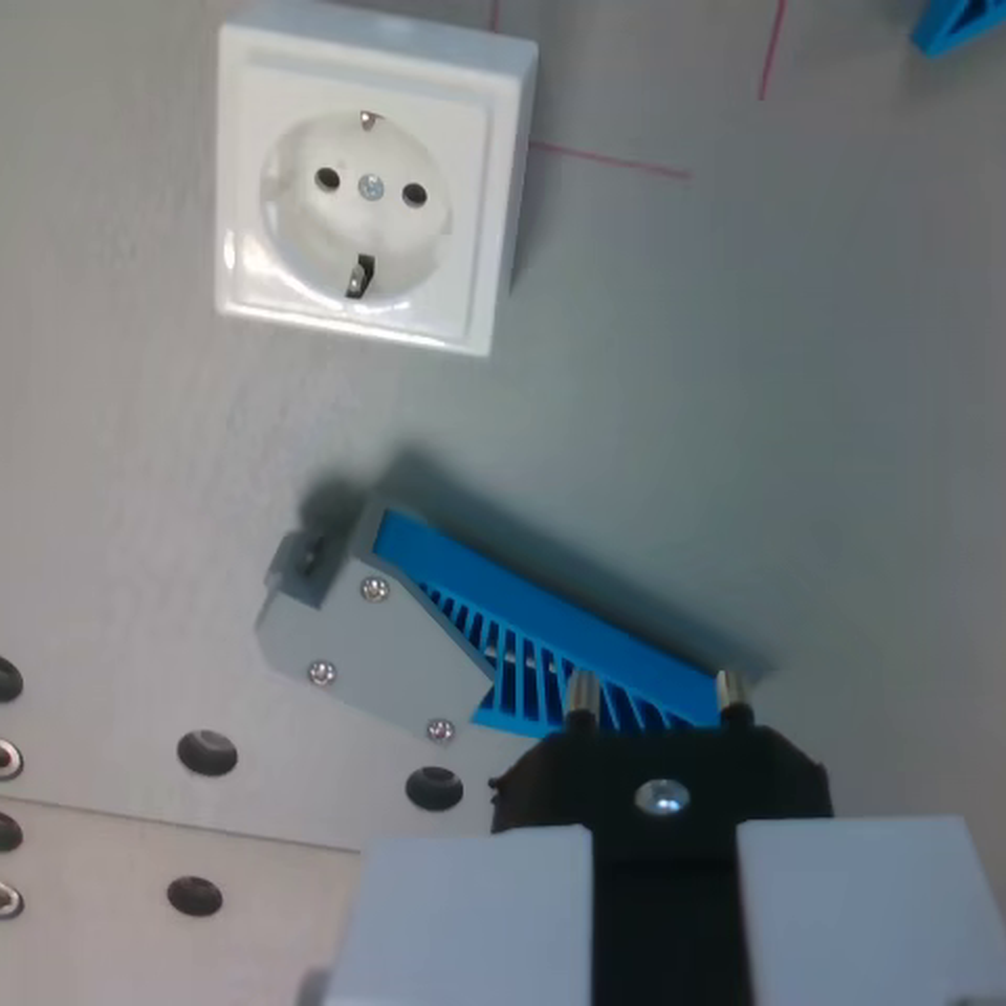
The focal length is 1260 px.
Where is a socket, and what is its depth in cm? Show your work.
Pixel: (374, 126)
Endpoints: (219, 154), (518, 195)
Size in pixels = sqrt((518 - 219)**2 + (195 - 154)**2) = 302 px
Real size ~ 6.1 cm
Distance = focal length * real size / size in pixels = 1260 * 6.1 / 302 = 25.5 cm
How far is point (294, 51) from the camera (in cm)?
25.3
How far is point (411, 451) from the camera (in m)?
0.35
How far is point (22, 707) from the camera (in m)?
0.39
